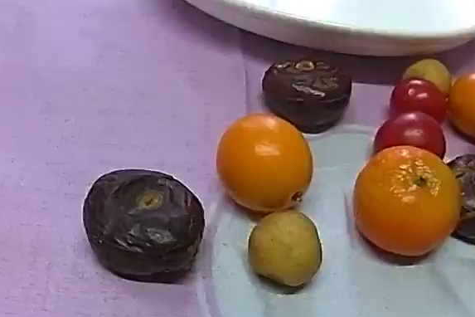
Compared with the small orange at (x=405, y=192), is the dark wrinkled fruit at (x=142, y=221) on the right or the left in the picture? left
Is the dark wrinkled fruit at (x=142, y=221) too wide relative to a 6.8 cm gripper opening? Nope.
